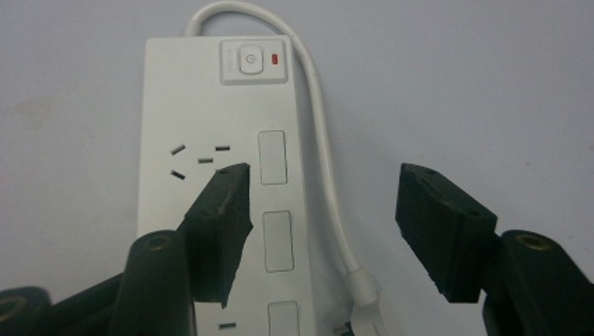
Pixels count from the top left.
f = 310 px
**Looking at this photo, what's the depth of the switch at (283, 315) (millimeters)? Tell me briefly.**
Relative to the camera, the switch at (283, 315) sits at a depth of 146 millimeters.

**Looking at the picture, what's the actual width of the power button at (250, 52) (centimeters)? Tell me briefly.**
The width of the power button at (250, 52) is 1.3 centimeters.

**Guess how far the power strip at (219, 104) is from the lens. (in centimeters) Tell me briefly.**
In camera coordinates, the power strip at (219, 104) has a depth of 16.9 centimeters.

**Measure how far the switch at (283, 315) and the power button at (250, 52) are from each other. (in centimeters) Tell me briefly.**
Between the switch at (283, 315) and the power button at (250, 52), the distance is 14.2 centimeters.

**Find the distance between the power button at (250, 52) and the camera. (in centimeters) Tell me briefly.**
From where the picture was taken, the power button at (250, 52) is about 17.4 centimeters away.

